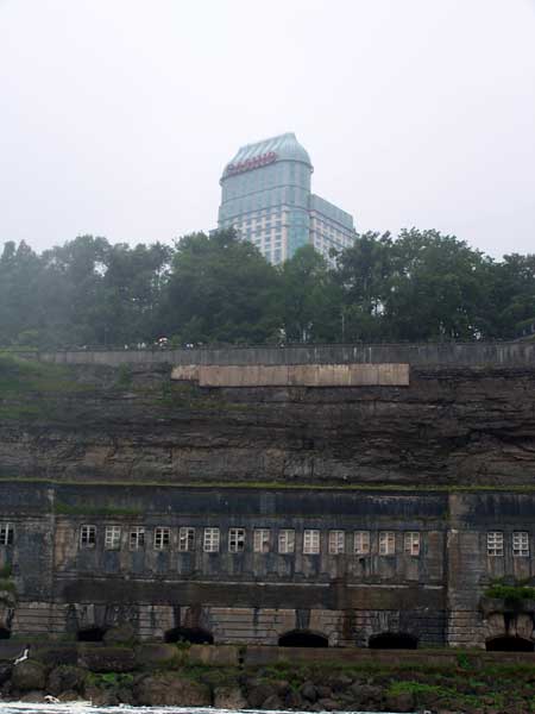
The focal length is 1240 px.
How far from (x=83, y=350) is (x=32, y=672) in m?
27.4

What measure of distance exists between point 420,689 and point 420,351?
25694 mm

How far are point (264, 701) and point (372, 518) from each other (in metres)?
12.0

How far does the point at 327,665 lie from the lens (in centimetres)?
4934

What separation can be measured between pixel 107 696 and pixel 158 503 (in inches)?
474

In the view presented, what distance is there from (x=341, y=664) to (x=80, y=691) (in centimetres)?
1034

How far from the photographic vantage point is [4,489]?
57.2 m

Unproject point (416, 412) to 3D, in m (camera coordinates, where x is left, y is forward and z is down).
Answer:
(-8.13, 67.69, 3.01)

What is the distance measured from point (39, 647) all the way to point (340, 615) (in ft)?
43.0

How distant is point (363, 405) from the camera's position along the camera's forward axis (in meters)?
68.2

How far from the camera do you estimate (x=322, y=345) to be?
70.0m

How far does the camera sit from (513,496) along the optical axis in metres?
55.1

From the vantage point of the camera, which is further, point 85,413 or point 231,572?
point 85,413

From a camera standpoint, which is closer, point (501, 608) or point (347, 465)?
point (501, 608)

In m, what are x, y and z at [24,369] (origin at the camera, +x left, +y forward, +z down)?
(13.90, 71.00, 0.71)

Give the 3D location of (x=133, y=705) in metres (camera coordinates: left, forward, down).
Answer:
(5.04, 46.78, 13.10)

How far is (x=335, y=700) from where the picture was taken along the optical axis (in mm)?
46719

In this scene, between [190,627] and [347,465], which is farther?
[347,465]

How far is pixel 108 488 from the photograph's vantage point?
57500mm

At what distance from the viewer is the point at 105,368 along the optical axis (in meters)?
71.9

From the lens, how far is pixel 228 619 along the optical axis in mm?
54969
